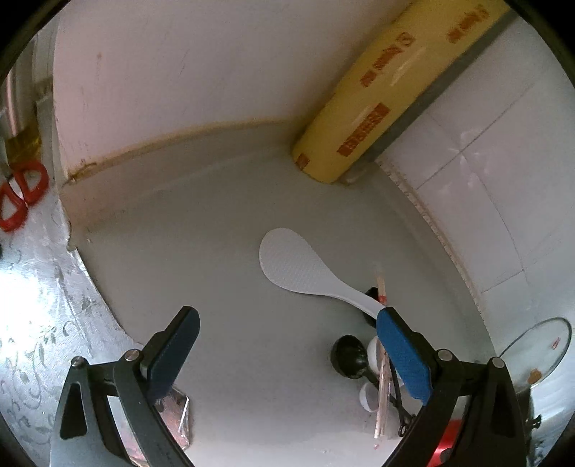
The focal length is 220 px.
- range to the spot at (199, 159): 20.5 cm
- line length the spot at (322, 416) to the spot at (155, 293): 17.7 cm
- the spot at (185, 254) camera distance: 17.1 cm
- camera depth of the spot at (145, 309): 13.6 cm
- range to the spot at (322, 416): 15.3 cm
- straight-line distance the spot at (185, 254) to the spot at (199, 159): 10.3 cm
